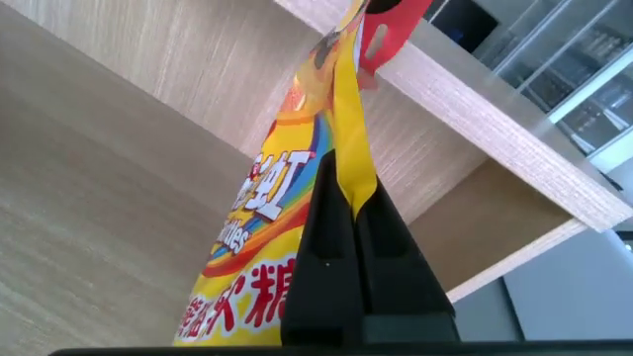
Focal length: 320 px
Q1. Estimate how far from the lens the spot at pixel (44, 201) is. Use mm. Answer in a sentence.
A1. Looking through the camera, the spot at pixel (44, 201) is about 273 mm away.

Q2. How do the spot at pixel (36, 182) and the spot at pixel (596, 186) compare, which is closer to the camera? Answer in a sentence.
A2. Looking at the spot at pixel (36, 182) and the spot at pixel (596, 186), what sits nearer the lens is the spot at pixel (596, 186).

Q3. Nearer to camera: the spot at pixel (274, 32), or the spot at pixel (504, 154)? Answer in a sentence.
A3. Between the spot at pixel (274, 32) and the spot at pixel (504, 154), the one closer to the camera is the spot at pixel (504, 154).

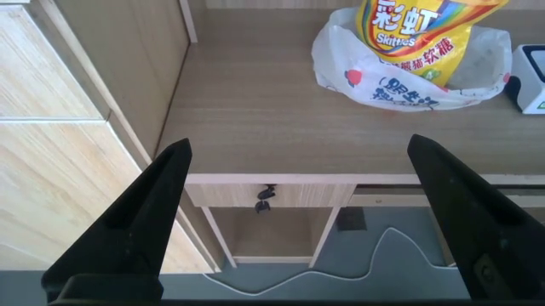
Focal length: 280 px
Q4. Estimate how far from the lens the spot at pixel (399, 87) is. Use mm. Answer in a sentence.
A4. Looking through the camera, the spot at pixel (399, 87) is about 409 mm away.

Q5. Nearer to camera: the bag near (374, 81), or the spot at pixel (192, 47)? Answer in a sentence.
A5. Between the bag near (374, 81) and the spot at pixel (192, 47), the one closer to the camera is the bag near (374, 81).

